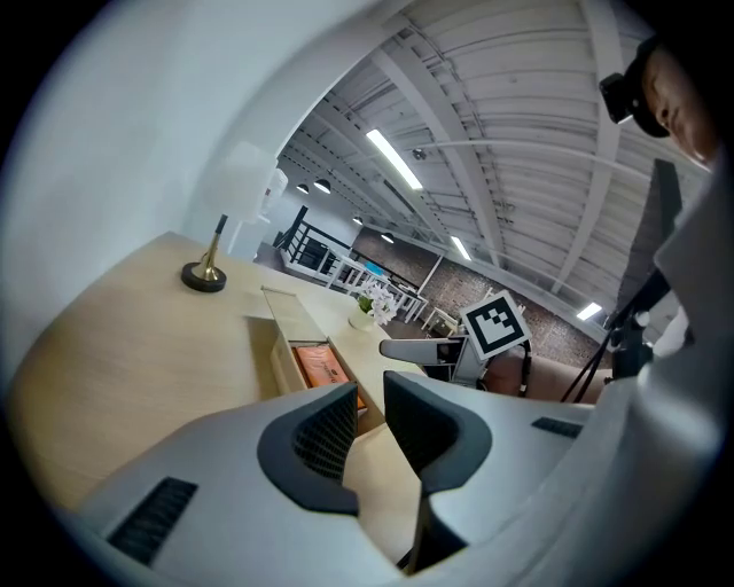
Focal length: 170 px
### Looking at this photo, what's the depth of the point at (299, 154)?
4.01 m

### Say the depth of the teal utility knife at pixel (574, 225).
There isn't a teal utility knife in this view.

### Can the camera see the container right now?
yep

